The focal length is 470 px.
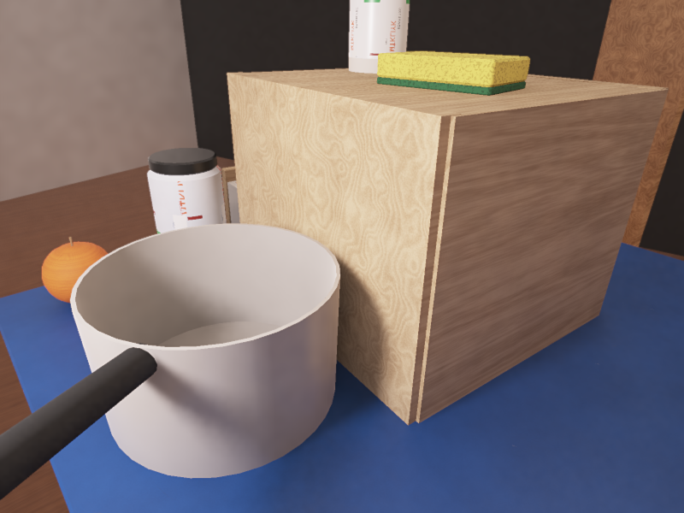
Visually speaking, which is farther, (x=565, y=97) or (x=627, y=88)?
(x=627, y=88)

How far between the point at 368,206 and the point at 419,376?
137 mm

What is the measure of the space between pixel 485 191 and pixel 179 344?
1.066 feet

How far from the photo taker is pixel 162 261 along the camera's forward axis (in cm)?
43.9

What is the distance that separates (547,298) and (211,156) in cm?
40.3

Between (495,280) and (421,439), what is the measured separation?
0.138 m

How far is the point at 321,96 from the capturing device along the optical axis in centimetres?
36.3

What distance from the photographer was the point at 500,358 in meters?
0.424

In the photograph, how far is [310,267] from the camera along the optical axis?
437 mm

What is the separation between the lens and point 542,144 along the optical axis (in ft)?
1.104

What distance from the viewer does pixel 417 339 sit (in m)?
0.341

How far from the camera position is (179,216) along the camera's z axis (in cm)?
55.4

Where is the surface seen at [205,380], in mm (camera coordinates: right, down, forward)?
(-85, 78, 291)

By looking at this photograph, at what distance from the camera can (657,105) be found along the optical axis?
42.1 centimetres

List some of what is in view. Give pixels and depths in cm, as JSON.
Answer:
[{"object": "sponge", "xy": [453, 72], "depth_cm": 37.3}, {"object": "pot", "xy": [197, 386], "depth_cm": 29.2}]

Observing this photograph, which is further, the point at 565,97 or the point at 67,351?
the point at 67,351

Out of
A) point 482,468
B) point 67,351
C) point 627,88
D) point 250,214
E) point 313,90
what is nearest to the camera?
point 482,468

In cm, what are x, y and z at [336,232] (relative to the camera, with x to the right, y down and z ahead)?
(-0.5, -2.1, 39.5)
